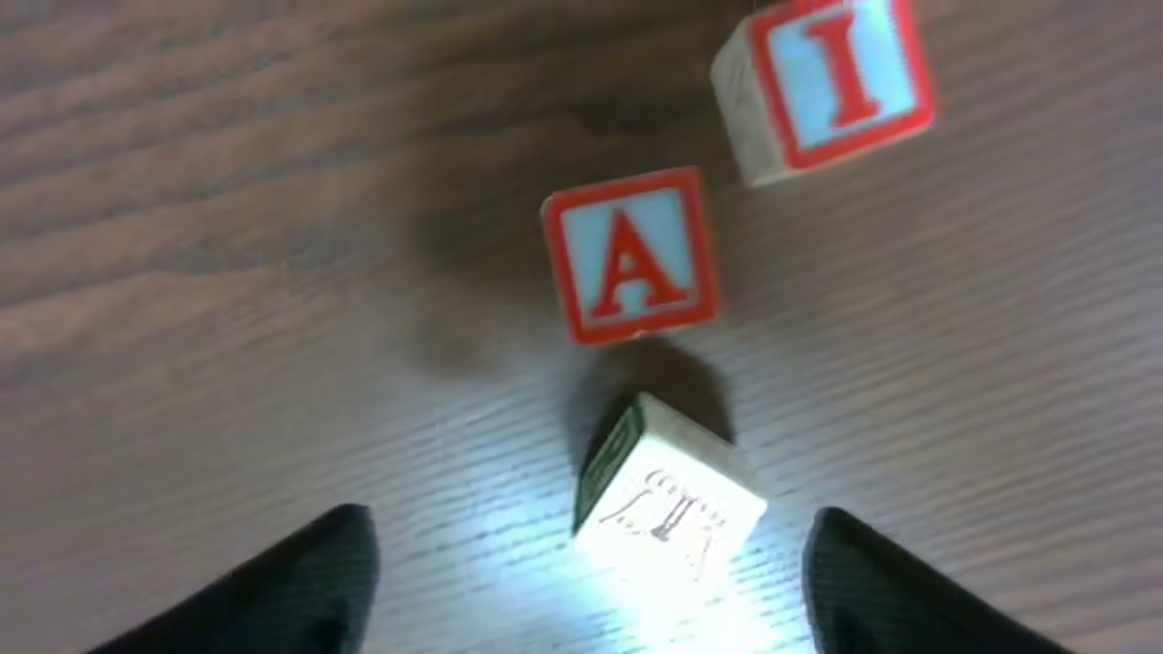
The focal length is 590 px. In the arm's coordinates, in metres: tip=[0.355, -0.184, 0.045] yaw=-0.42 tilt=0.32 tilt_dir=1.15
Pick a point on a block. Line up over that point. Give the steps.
Block: at (822, 82)
Where the gripper would land: (582, 431)
Gap right in the picture ≈ 0.043 m
Gap up in the picture ≈ 0.077 m
Picture right, in the arm's axes = (cos(yaw), sin(yaw)) = (cos(-0.42), sin(-0.42)) = (0.913, -0.408)
Picture up, in the arm's axes = (-sin(yaw), cos(yaw)) = (0.408, 0.913)
Move = gap right · picture right + gap up · picture up = 0.043 · (0.913, -0.408) + 0.077 · (0.408, 0.913) = (0.071, 0.053) m
Goal = tip + move = (0.355, -0.184) + (0.071, 0.053) = (0.426, -0.131) m
Distance to move = √(0.071² + 0.053²) = 0.089 m
Lined up already (within 0.02 m)? 0.089 ≥ 0.02, so no
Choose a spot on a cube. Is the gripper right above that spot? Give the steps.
Cube: at (673, 507)
Where the gripper would land: (582, 431)
Gap right in the picture ≈ 0.019 m
Gap up in the picture ≈ -0.007 m
Picture right, in the arm's axes = (cos(yaw), sin(yaw)) = (cos(-0.42), sin(-0.42)) = (0.913, -0.408)
Picture up, in the arm's axes = (-sin(yaw), cos(yaw)) = (0.408, 0.913)
Move = gap right · picture right + gap up · picture up = 0.019 · (0.913, -0.408) + (-0.007) · (0.408, 0.913) = (0.014, -0.014) m
Goal = tip + move = (0.355, -0.184) + (0.014, -0.014) = (0.369, -0.198) m
Distance to move = √(0.014² + (-0.014)²) = 0.01980 m
Lined up (within 0.02 m)? 0.01980 < 0.02, so yes
